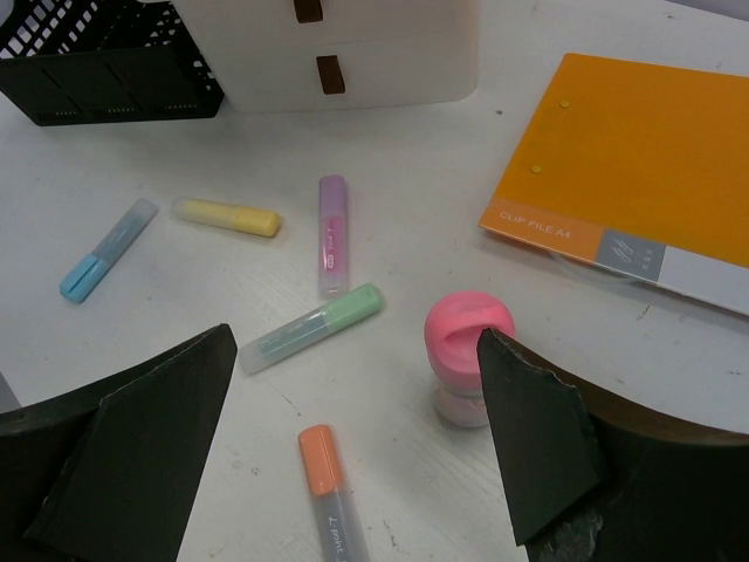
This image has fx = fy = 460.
How distant is the pink-capped little bottle seen at x=466, y=351 from the gripper fingertips? (Unit: millimeters)

About 73mm.

